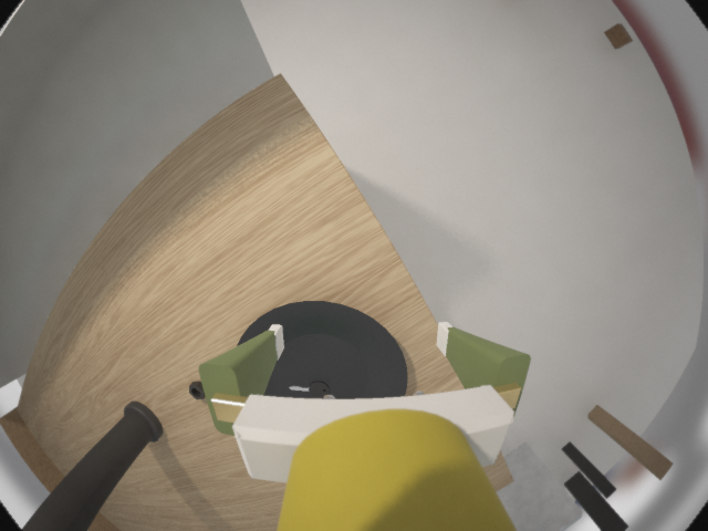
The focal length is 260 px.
Input: For the surface at (445, 270) and the nut at (196, 392), which is farther from the camera?
Output: surface at (445, 270)
Input: So how far away from us is the key at (314, 388) in this picture? Measure in centimetres. Digits only.
Output: 32.6
Input: What is the Euclidean distance between the key at (314, 388) and the surface at (445, 270)? Measure in centimetres. Digits only.
Output: 90.3
Input: Compare the depth of the surface at (292, 63) and the plate at (332, 352); which is closer to the camera?
Output: plate at (332, 352)
Input: Depth estimate for the surface at (543, 237), please. Measure in centimetres. Digits only.
Output: 110.1
Input: Guess how far the surface at (587, 250) is from the lens. Measure in centimetres. Digits only.
Output: 112.7
Input: Camera-to-surface at (425, 185) range? Measure in centimetres. Digits only.
Output: 104.6
Input: For my depth test, please say which of the surface at (357, 190) and the surface at (485, 158) is the farther object.
Output: surface at (485, 158)
